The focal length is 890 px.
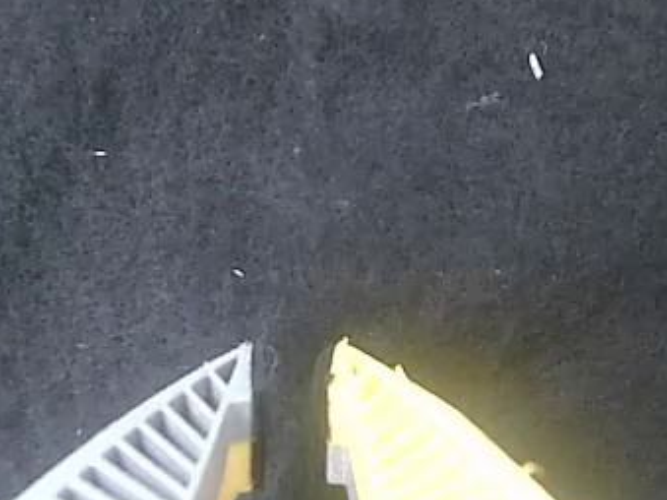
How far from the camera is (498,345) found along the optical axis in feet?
0.41

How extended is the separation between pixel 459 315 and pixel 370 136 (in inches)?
1.13

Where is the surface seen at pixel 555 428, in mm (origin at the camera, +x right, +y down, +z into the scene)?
(31, 25, 122)

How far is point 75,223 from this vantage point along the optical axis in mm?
134

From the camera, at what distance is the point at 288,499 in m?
0.13

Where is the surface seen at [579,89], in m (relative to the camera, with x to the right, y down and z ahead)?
(0.035, -0.023, 0.124)

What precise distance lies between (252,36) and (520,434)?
6.9 cm

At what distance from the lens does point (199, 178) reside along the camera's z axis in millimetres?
131

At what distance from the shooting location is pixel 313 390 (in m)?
0.13

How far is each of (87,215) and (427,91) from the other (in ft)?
0.17

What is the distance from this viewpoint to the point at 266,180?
130 mm

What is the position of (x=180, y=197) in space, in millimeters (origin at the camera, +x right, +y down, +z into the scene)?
(-23, -8, 131)

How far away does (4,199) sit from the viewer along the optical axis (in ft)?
0.44

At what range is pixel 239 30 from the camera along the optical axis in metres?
0.13

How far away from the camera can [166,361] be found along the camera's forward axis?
13.2cm

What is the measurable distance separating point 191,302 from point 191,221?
0.01 meters

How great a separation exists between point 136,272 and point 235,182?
2.0 centimetres
